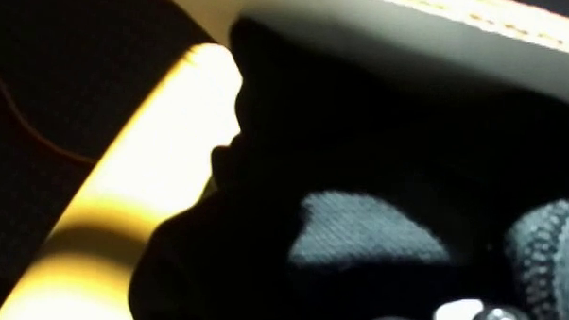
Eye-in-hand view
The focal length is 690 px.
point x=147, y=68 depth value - 109.3 cm
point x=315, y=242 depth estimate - 16.4 cm
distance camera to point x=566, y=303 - 12.3 cm
